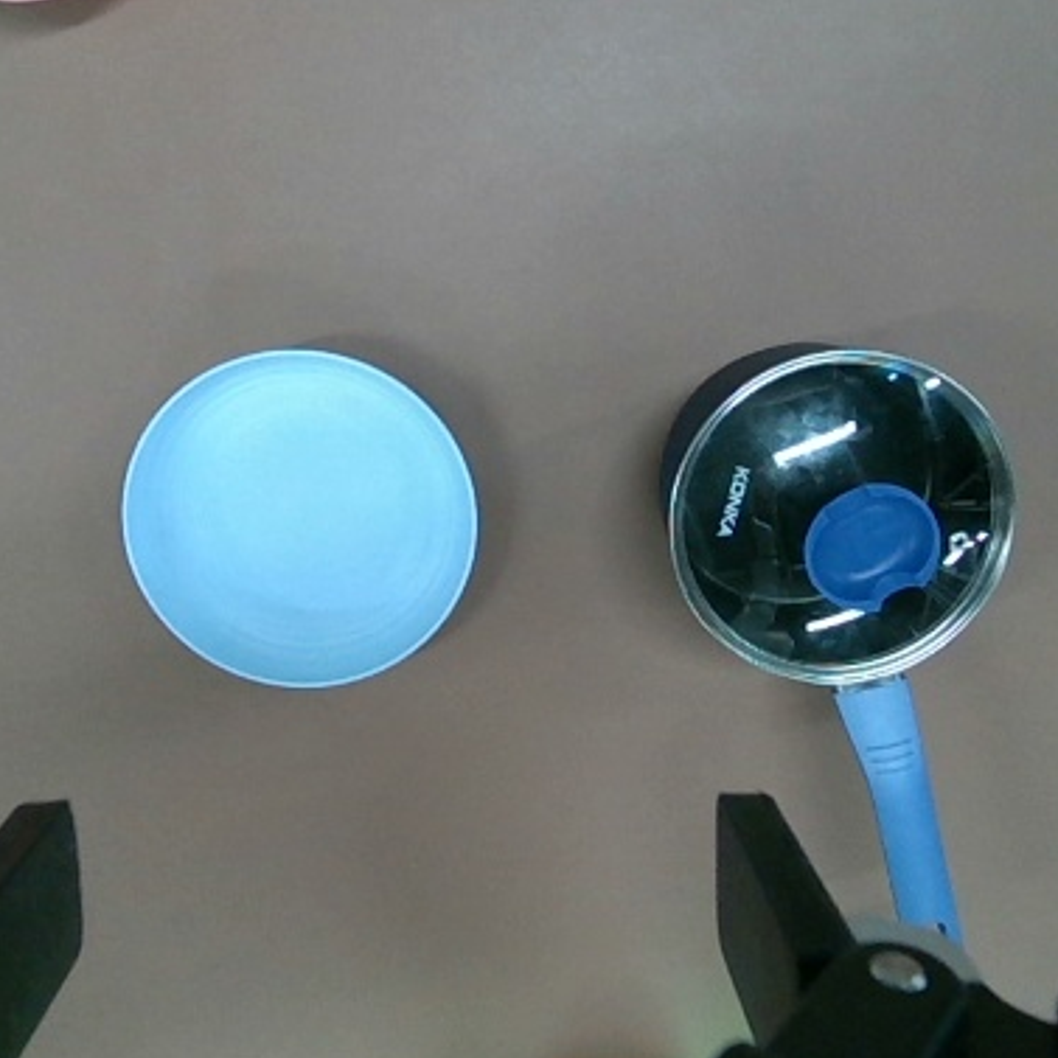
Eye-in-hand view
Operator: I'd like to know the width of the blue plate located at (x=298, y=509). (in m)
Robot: 0.196 meters
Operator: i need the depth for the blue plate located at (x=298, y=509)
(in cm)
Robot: 62.8 centimeters
